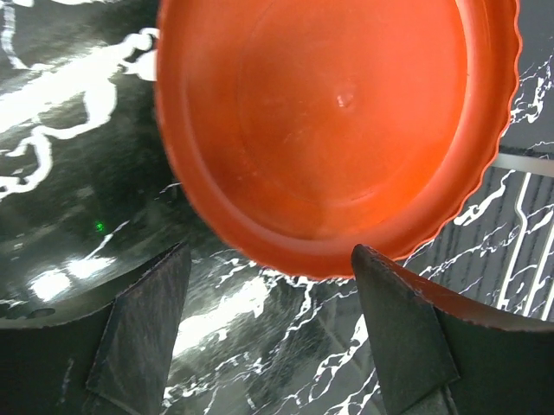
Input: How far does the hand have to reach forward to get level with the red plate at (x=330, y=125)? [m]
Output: 0.056m
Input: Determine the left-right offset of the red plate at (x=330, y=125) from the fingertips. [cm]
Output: 2.7cm right
